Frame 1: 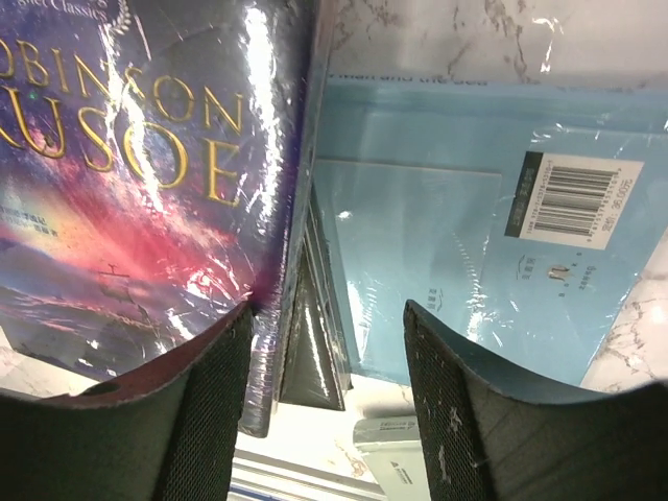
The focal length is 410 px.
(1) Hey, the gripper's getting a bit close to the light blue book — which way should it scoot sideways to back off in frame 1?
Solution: Left.
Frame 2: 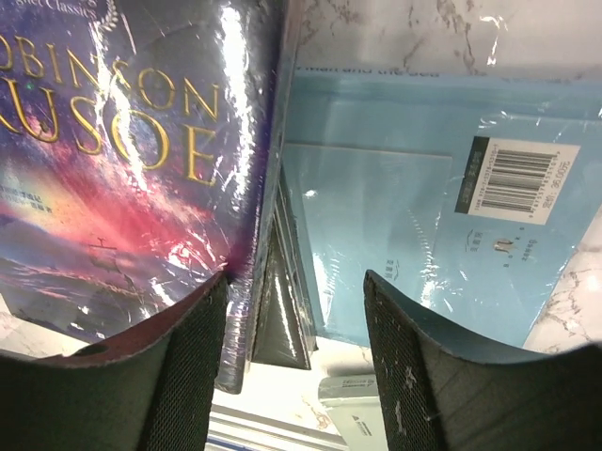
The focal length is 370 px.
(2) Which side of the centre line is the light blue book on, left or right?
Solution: Right.
